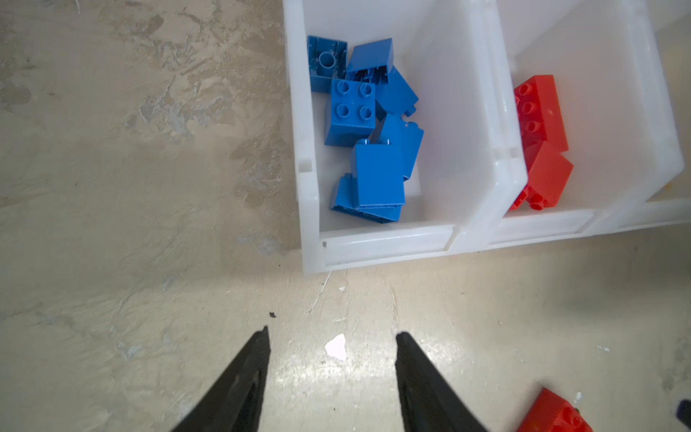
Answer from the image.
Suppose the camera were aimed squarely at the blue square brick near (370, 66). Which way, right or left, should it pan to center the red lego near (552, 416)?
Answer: right
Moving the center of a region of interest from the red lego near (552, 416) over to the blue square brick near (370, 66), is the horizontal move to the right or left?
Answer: left
